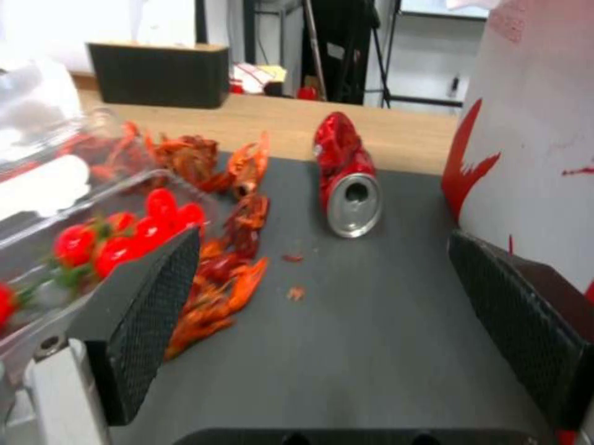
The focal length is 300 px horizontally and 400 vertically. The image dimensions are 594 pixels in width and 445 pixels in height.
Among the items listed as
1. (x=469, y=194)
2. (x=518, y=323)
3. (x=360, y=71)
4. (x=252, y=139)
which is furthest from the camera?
(x=360, y=71)

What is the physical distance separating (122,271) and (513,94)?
0.25 meters

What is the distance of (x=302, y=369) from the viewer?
0.643ft

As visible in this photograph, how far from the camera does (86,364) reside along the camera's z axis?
0.220 feet

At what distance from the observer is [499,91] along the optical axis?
231 mm

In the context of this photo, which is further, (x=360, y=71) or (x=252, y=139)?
(x=360, y=71)

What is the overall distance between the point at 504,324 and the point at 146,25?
657mm

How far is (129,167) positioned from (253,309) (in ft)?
0.64

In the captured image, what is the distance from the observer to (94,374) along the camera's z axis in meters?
0.07

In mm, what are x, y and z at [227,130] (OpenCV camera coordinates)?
(-116, -114, 494)

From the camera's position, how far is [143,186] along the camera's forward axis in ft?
0.97

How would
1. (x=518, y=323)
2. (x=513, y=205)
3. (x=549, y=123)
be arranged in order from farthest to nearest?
(x=513, y=205), (x=549, y=123), (x=518, y=323)

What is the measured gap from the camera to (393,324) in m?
0.22

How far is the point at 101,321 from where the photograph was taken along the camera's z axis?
7.3 cm

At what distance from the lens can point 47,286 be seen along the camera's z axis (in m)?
0.21

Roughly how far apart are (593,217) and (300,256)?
0.19 metres

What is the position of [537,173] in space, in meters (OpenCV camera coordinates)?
(0.146, -0.022, 0.181)

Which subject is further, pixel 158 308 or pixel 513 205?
pixel 513 205

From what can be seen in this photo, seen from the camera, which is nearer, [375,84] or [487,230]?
[487,230]

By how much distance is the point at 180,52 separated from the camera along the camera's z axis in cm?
52.3

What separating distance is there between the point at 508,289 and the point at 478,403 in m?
0.13

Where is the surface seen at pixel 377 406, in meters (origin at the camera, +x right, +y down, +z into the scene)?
(0.048, 0.084, 0.180)

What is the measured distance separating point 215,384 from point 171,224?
117mm
